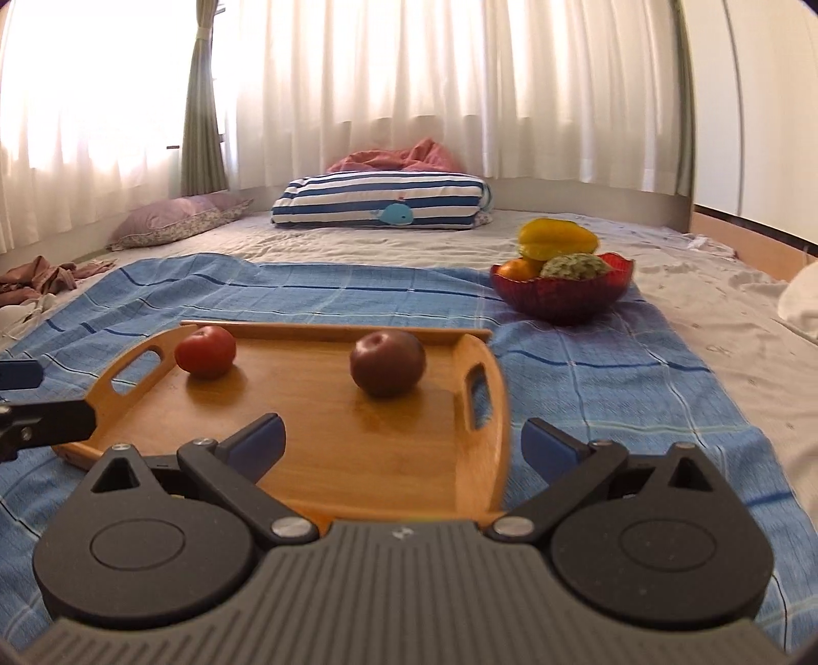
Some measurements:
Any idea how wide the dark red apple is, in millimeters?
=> About 64 millimetres
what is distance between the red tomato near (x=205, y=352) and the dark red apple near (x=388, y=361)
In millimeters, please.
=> About 178 millimetres
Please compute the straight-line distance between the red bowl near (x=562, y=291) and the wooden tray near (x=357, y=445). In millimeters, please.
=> About 319 millimetres
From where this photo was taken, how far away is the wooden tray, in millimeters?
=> About 266 millimetres
